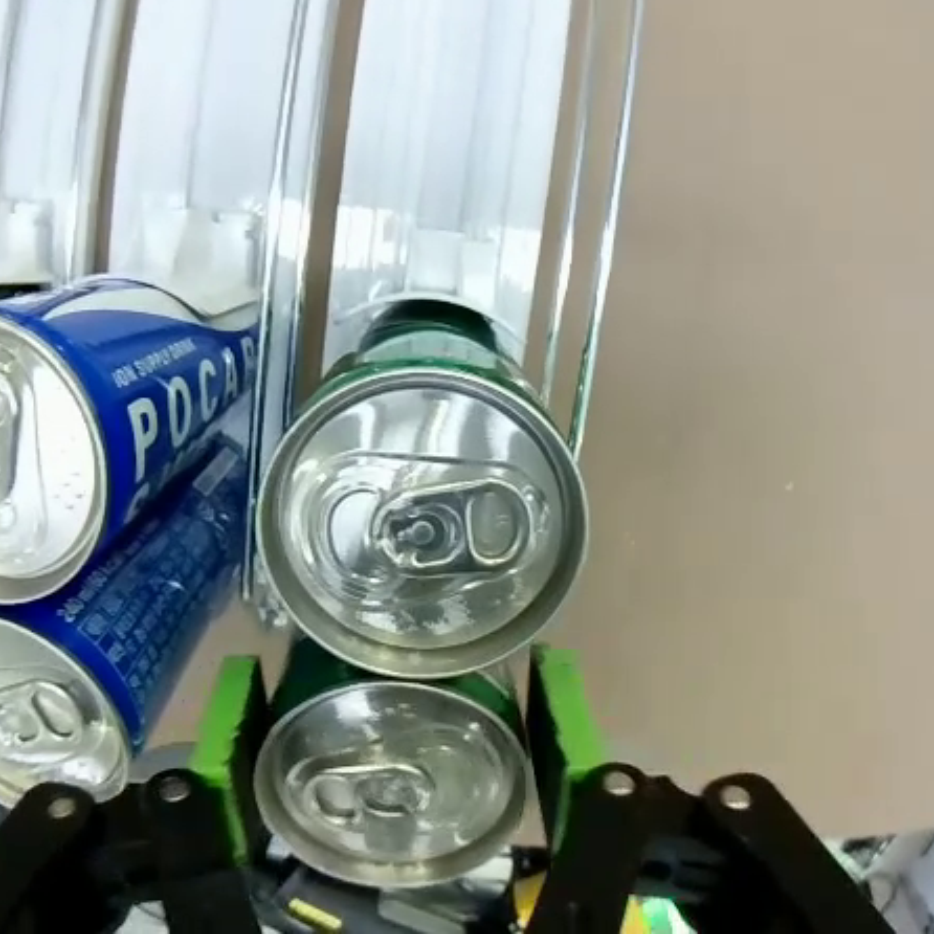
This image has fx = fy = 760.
Question: To grasp the green can @ column 424, row 526, what opening width is needed? I need it in inches. A rough figure will do.
Answer: From the image, the width of the green can @ column 424, row 526 is estimated at 2 inches.

